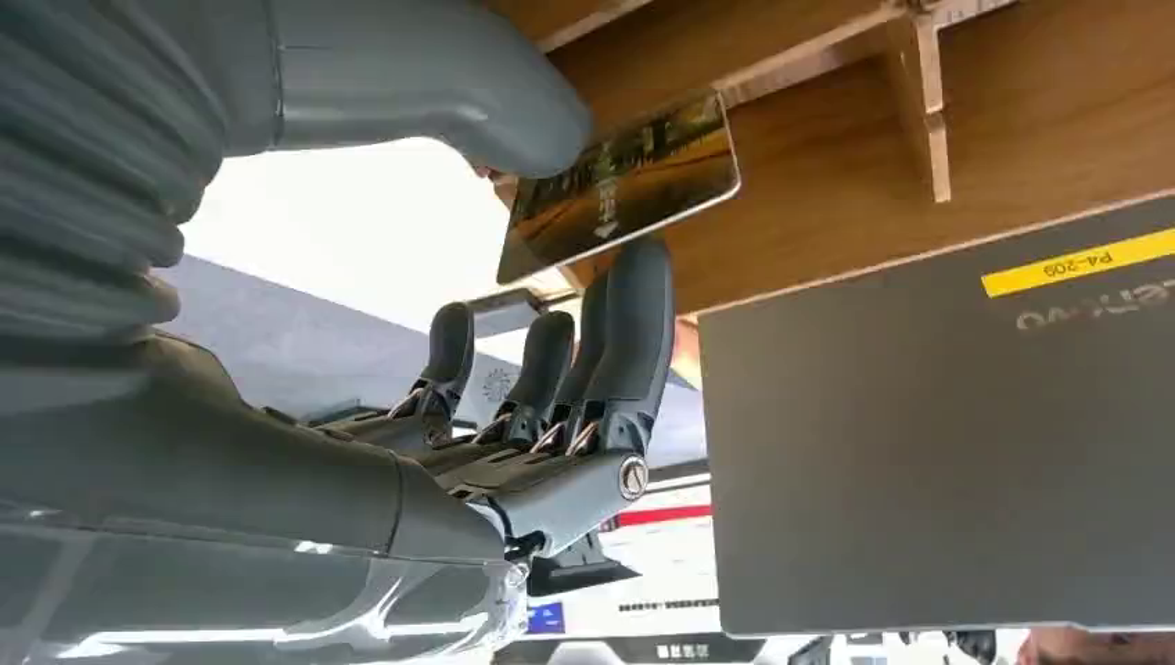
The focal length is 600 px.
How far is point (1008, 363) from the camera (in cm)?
26.3
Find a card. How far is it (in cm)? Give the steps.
Position in the image: (618, 182)
Edges: (506, 236), (730, 136)
Size in the image = √((730 - 506)² + (236 - 136)²) = 245 px
Physical size ≈ 5.5 cm
Distance from the camera = focal length · physical size / size in the image = 600 · 5.5 / 245 = 13.5 cm
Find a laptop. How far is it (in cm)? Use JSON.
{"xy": [942, 444], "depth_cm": 26.1}
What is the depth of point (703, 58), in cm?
13.4
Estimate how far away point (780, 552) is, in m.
0.272
